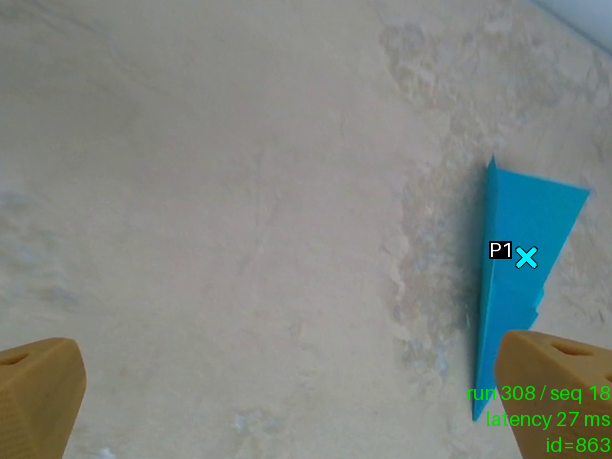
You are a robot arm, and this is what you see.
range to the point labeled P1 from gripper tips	30.4 centimetres.
